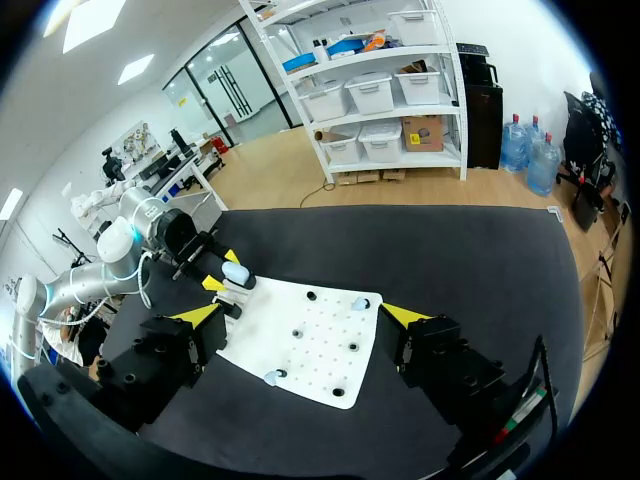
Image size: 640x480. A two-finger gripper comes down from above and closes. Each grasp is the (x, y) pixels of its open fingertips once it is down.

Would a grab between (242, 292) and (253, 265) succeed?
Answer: Yes

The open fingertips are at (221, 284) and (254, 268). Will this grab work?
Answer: No

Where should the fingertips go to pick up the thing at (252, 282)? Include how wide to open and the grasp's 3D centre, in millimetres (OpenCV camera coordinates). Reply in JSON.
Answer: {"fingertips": [[234, 289], [247, 265]], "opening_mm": 49, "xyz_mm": [-112, 74, 340]}

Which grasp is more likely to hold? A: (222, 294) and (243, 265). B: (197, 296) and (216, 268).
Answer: B

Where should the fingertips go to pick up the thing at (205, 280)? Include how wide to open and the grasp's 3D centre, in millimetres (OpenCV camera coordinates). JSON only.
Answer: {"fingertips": [[202, 294], [215, 274]], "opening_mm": 45, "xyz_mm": [-176, 91, 342]}

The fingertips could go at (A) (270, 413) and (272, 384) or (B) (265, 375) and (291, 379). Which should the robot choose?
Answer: B

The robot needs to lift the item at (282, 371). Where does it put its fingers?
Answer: [[260, 376], [296, 378]]

